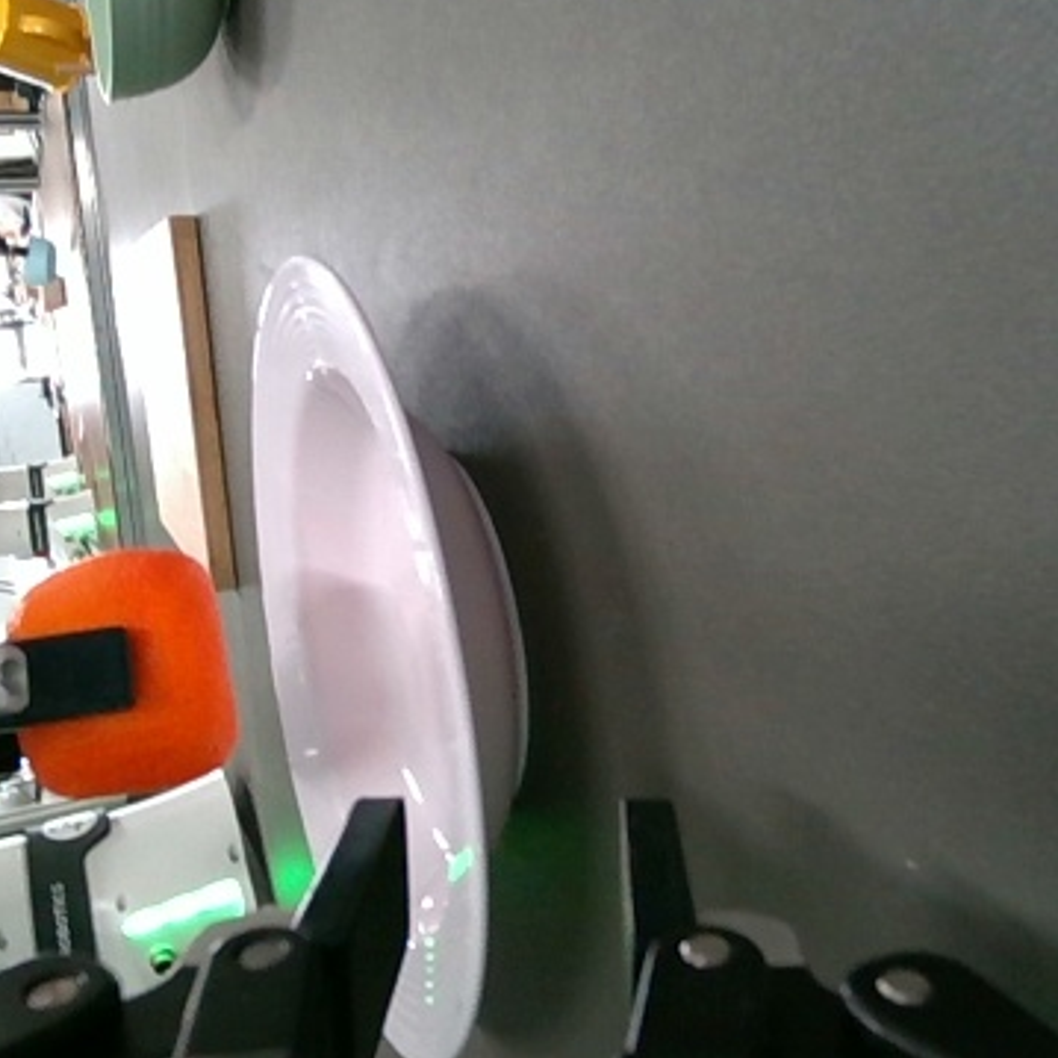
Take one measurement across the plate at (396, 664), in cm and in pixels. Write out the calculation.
True size ≈ 17.7 cm
Opposite edges: (339, 280), (456, 1055)
Size in the image = √((456 - 339)² + (1055 - 280)²) = 784 px
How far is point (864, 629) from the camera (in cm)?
16.3
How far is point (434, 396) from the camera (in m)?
0.321
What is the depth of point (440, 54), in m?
0.284
